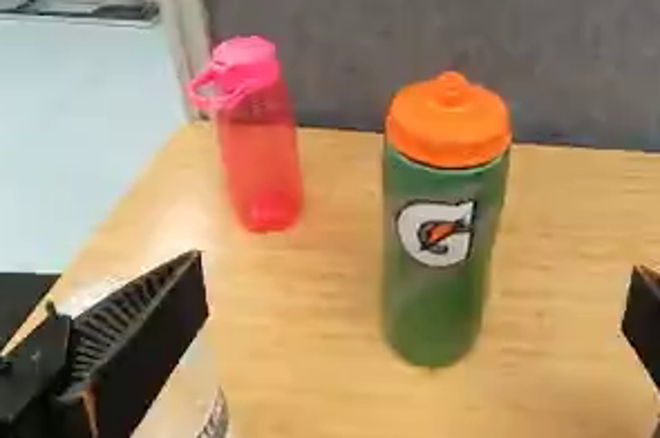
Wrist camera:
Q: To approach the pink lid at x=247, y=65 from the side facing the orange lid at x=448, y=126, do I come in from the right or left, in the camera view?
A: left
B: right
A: B
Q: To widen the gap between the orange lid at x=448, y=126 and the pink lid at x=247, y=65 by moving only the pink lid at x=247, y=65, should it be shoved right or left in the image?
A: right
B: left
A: B
